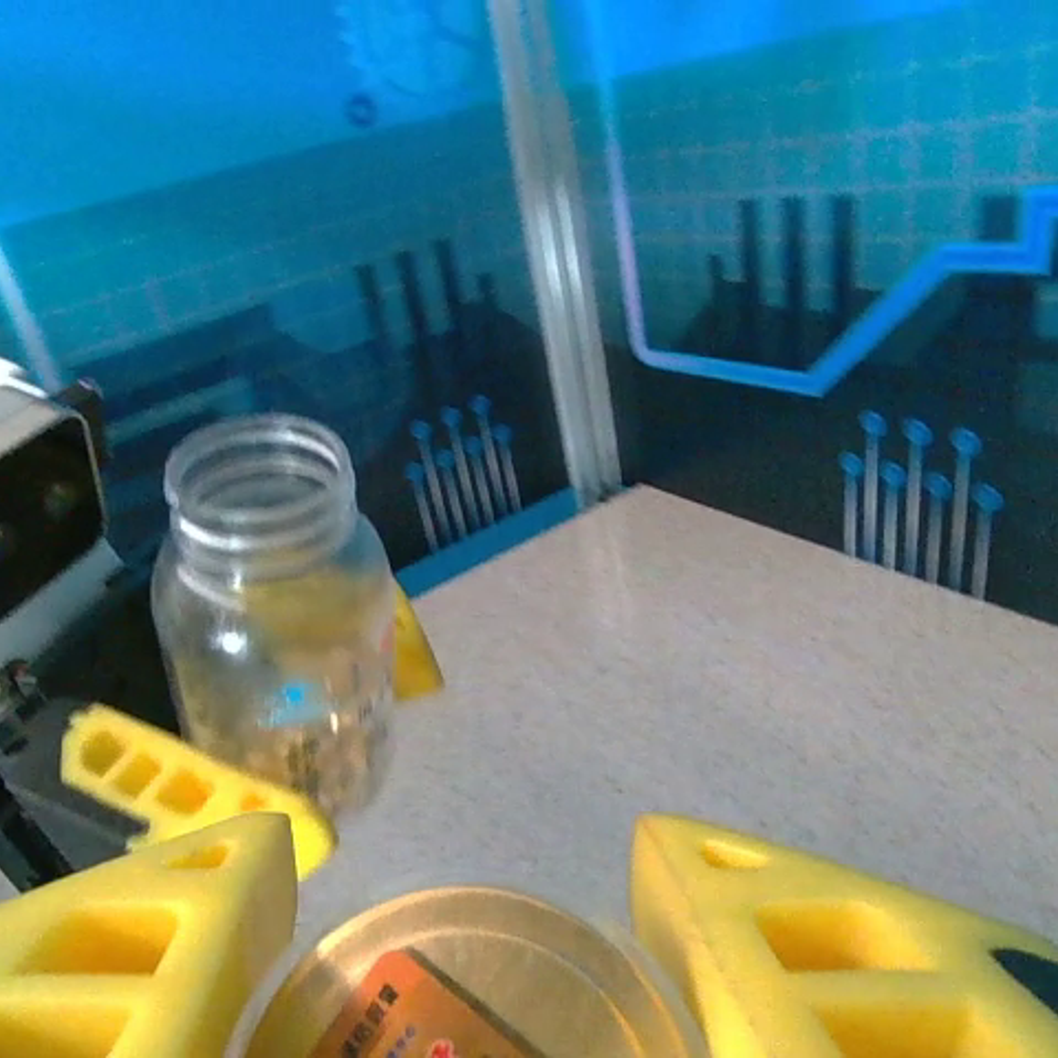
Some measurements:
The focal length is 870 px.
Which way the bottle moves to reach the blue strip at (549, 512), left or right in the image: right.
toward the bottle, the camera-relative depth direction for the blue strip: closer
